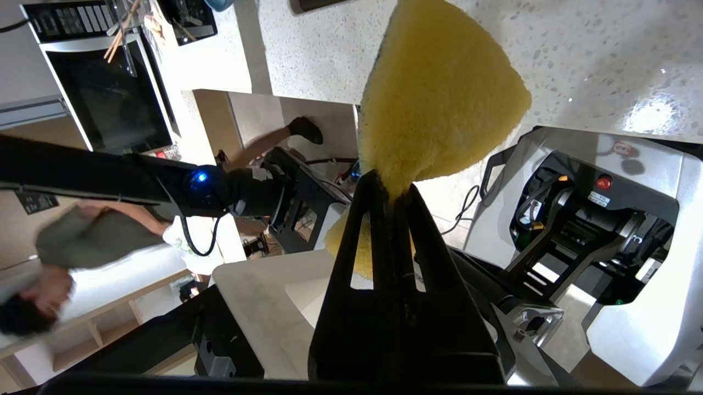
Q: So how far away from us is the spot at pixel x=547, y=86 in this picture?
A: Roughly 215 millimeters from the viewpoint.
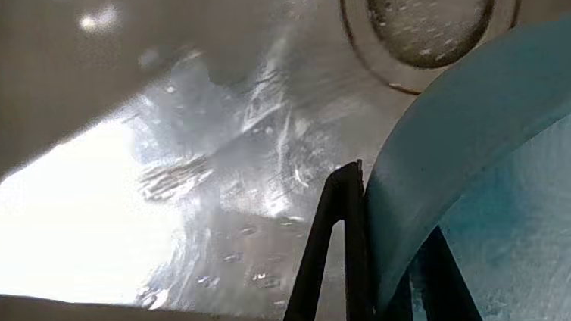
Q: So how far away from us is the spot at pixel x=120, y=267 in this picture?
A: Roughly 272 millimeters from the viewpoint.
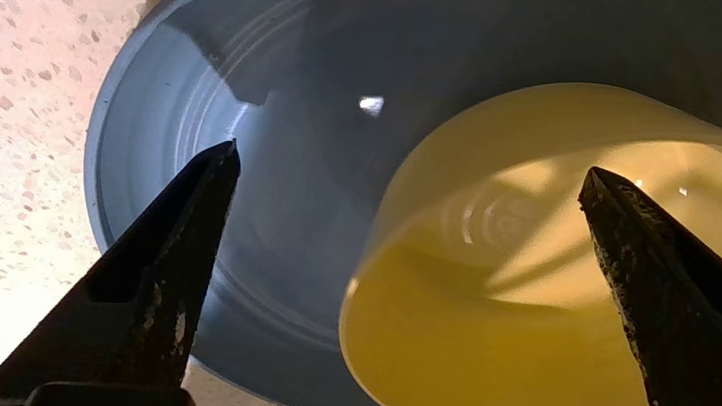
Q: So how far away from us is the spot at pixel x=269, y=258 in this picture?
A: Roughly 184 millimeters from the viewpoint.
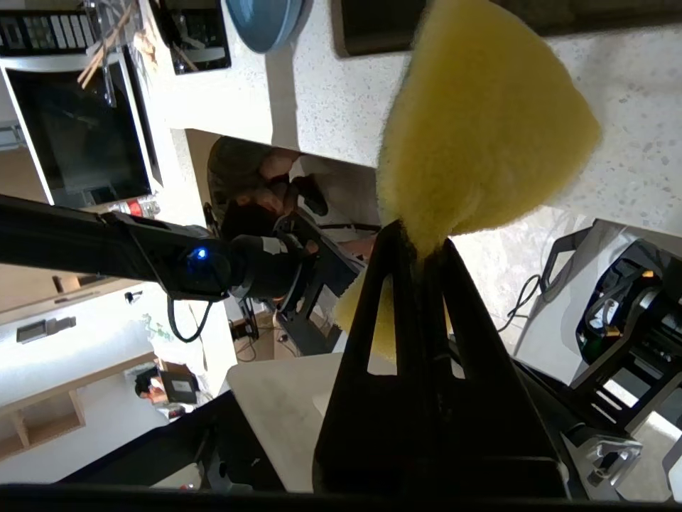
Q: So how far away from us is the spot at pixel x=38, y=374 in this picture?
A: Roughly 3197 millimeters from the viewpoint.
